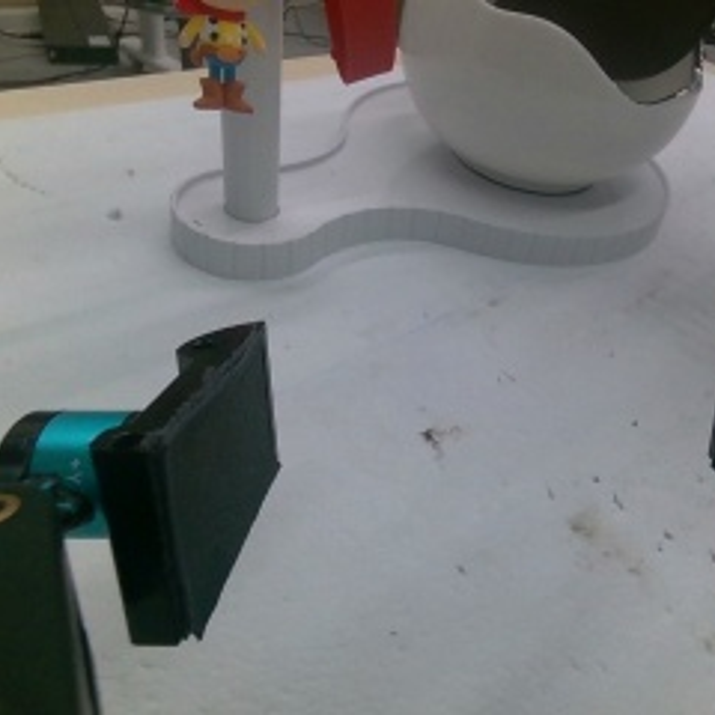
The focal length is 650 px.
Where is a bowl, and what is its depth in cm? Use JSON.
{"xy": [549, 102], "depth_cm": 24.4}
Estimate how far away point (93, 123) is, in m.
0.301
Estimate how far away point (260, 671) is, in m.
0.139
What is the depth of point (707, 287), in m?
0.292
